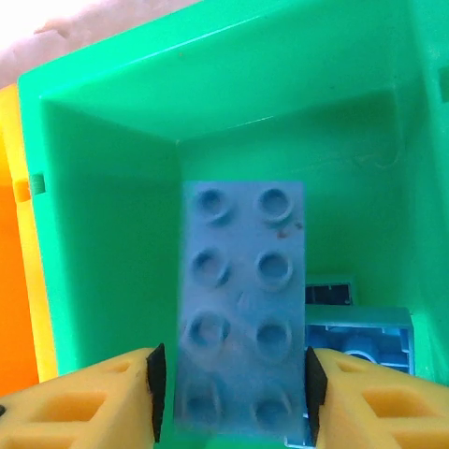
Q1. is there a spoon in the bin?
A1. no, no spoon there

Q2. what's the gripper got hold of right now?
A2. it's holding a blue toy brick with round studs on top.

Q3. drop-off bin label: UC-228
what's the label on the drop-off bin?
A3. the drop-off bin label is UC-228.

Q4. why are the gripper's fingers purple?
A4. they aren't purple, the fingers are yellow with black tips.

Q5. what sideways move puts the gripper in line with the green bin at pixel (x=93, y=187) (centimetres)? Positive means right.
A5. -4.8

